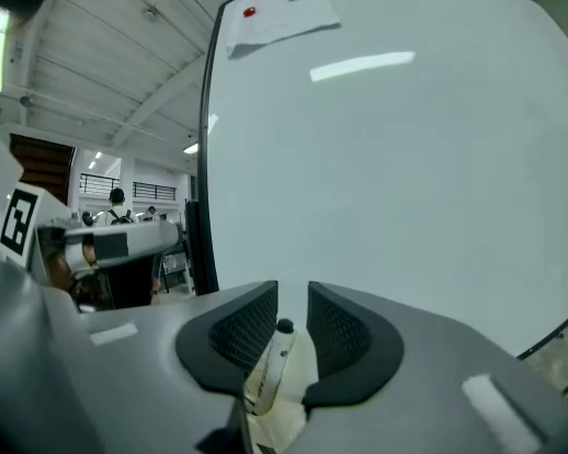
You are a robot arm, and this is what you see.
Can you tell how far the point at (363, 236) is from the camera? Roughly is fine. Answer: Maybe 6 inches.
Distance of the point at (157, 98) from the lens? Roughly is fine. Answer: The point at (157, 98) sits about 52 inches away.
I want to know how far the point at (269, 229) is from the point at (363, 236). Roughly is fine. Answer: ~4 inches
If I'm looking through this camera, how far away is the point at (269, 229)? Roughly is fine. Answer: 7 inches or so.
What's the camera's distance to the point at (348, 113)? Roughly is fine. Answer: About 6 inches.
